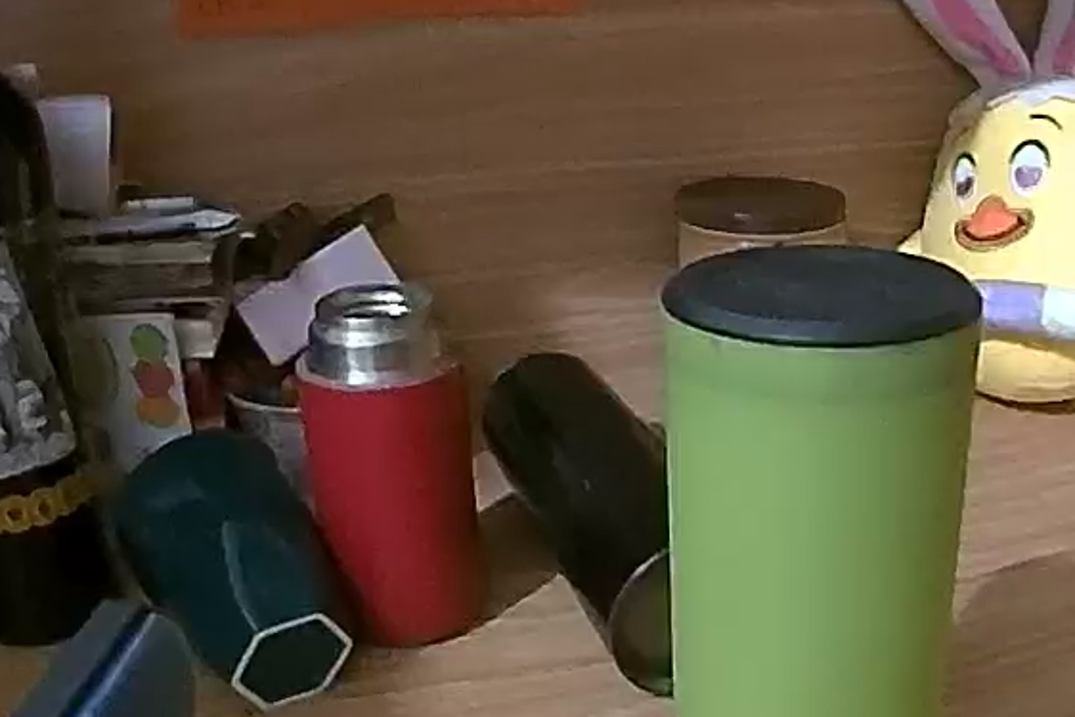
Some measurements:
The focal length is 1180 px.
camera frame: the location of the dark teal cup @ (243, 593) relative to the black flask @ (588, 517), as left/right, up/down, forward/back distances?
[1] right 11.2cm, down 2.0cm, back 5.1cm
[2] left 11.2cm, down 2.0cm, back 5.1cm
[2]
If the tall green cup @ (811, 603) stays put, which way does the black flask @ (588, 517) go to reach it, right or left?
[1] left
[2] right
[2]
Would the gripper, opening to 4.2cm, be too small for the red flask @ (391, 469)?
[1] Yes
[2] No
[1]
